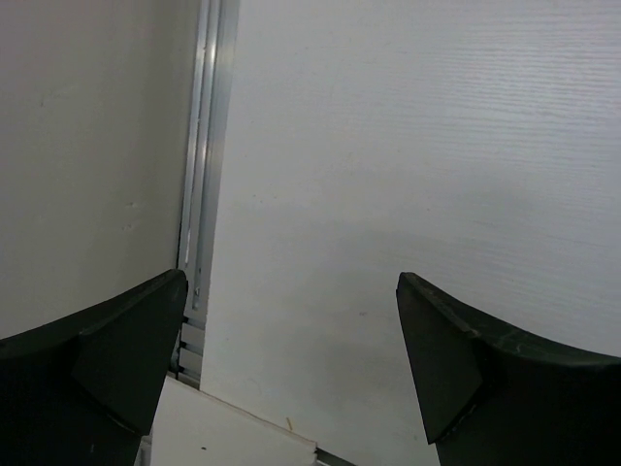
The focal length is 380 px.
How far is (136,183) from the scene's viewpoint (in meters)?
0.383

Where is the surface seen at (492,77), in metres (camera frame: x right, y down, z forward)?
(0.125, -0.106, 0.250)

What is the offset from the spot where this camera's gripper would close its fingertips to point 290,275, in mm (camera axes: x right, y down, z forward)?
(-6, 17, 183)

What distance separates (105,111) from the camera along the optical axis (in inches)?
13.25

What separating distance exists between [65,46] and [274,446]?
384mm

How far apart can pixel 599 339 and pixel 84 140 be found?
414mm

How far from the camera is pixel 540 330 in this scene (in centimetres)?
25.2

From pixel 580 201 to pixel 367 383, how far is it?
20.2 centimetres

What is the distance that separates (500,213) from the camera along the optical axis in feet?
0.840

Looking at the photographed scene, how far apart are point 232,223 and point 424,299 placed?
26.4 centimetres

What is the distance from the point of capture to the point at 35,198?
0.989ft

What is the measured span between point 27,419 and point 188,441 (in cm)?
38.7

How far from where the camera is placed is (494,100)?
25.1 centimetres

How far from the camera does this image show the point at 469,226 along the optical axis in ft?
0.870

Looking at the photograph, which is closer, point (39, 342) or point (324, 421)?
point (39, 342)

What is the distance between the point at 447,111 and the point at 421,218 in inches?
3.04

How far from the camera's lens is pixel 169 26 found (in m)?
0.373

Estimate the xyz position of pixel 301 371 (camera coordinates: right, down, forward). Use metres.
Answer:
(-0.002, 0.119, 0.338)

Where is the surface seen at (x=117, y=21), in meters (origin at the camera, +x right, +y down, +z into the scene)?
(-0.161, -0.187, 0.328)

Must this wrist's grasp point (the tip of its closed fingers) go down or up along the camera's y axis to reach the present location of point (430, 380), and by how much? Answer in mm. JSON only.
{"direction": "down", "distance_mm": 25}

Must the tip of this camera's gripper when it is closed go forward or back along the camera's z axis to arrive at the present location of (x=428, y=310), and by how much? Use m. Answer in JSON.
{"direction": "back", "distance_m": 0.039}

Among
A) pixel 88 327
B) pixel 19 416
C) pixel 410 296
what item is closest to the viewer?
pixel 19 416

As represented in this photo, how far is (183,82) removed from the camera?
401 millimetres

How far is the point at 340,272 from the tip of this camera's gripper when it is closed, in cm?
16.6

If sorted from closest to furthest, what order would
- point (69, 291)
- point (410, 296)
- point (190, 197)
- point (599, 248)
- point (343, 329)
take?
1. point (410, 296)
2. point (599, 248)
3. point (343, 329)
4. point (69, 291)
5. point (190, 197)

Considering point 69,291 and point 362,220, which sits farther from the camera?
point 69,291

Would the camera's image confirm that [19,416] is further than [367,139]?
No
